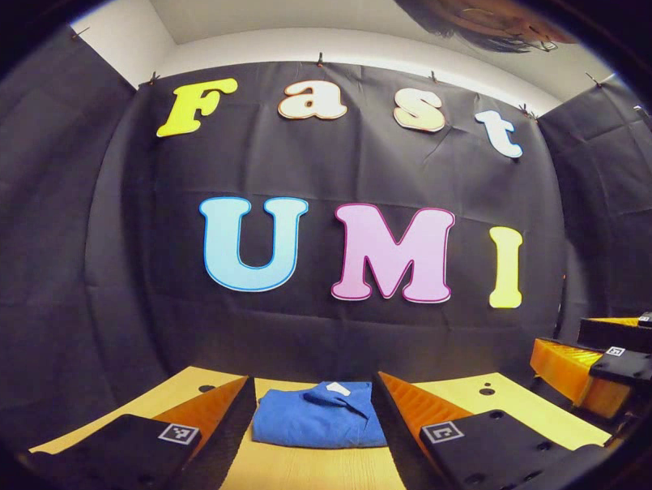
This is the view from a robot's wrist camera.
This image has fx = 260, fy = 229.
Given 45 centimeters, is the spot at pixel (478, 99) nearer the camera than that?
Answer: Nope.
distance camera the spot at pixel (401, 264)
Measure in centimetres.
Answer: The depth of the spot at pixel (401, 264) is 71.6 centimeters.
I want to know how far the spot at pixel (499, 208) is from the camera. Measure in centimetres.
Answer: The spot at pixel (499, 208) is at a depth of 71.5 centimeters.
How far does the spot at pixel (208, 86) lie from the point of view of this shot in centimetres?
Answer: The spot at pixel (208, 86) has a depth from the camera of 74.8 centimeters.
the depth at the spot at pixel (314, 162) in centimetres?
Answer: The z-distance from the camera to the spot at pixel (314, 162) is 74.0 centimeters.
